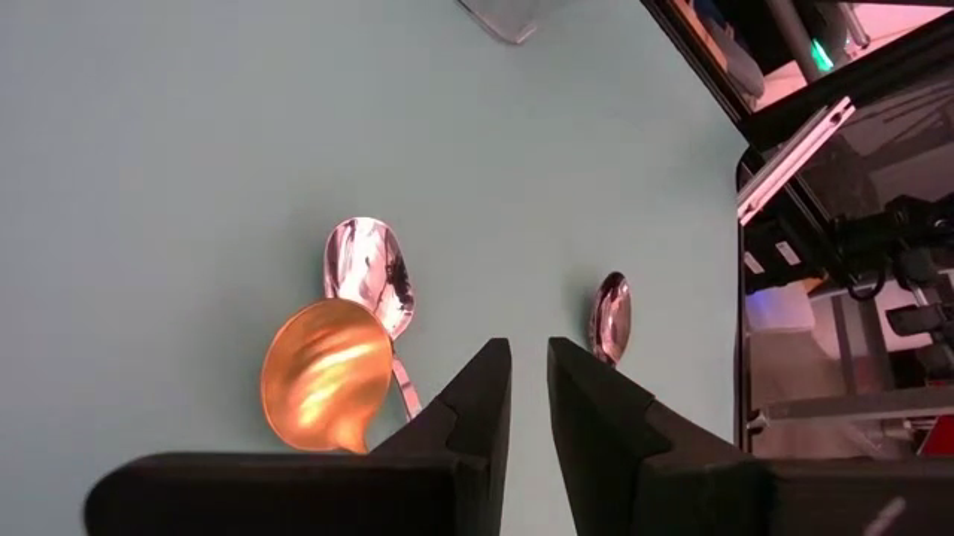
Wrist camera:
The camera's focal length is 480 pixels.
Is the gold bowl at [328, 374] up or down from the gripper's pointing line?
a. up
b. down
b.
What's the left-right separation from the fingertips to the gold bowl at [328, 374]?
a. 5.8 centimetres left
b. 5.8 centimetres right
a.
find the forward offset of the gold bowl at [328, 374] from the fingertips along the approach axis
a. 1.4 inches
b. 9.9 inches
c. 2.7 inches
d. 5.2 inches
a.
